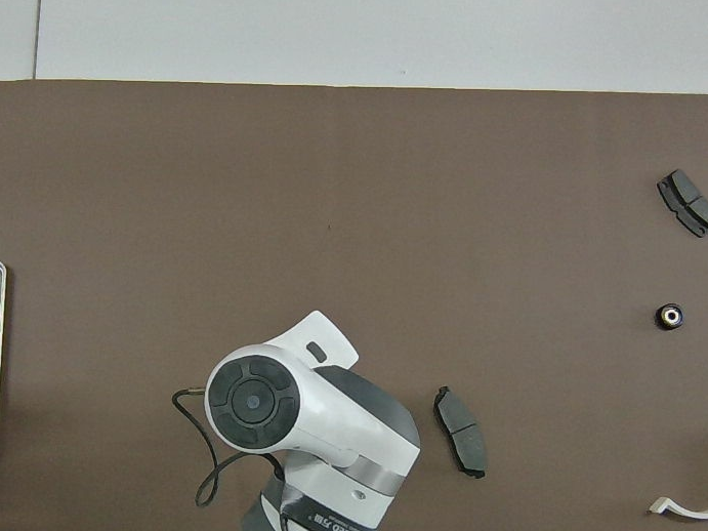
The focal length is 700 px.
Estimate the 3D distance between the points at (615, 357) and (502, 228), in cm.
21.7
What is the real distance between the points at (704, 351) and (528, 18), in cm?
50.1
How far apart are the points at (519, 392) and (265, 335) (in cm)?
32.7
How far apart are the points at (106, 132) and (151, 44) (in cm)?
13.4
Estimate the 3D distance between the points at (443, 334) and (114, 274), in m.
0.424
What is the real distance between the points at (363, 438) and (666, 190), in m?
0.615
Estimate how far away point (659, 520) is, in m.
0.855
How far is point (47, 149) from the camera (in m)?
0.917
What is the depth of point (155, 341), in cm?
88.3
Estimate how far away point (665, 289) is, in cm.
89.4
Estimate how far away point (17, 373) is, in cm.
86.2
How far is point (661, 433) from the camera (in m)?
0.871
